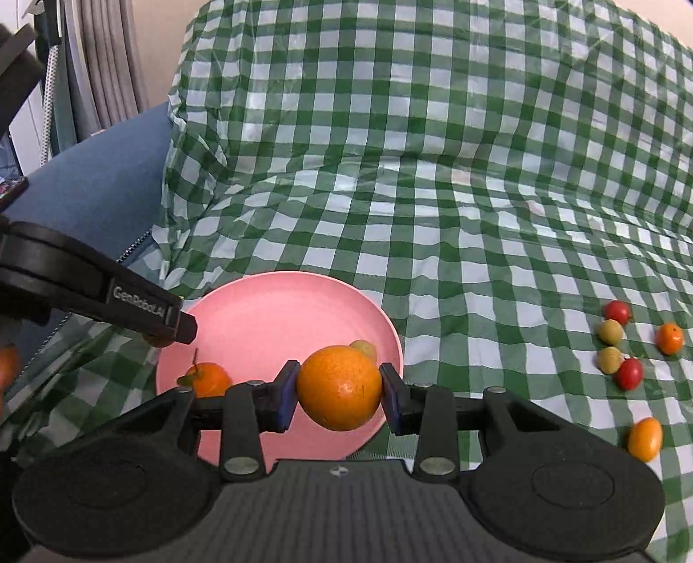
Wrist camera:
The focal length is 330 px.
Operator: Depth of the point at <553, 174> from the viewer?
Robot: 48.6 cm
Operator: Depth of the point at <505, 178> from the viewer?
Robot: 51.1 cm
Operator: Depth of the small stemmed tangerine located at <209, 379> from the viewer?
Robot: 22.3 cm
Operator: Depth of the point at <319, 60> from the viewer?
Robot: 46.9 cm
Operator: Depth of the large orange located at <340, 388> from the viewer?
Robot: 11.7 cm
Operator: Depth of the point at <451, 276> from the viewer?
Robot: 35.4 cm
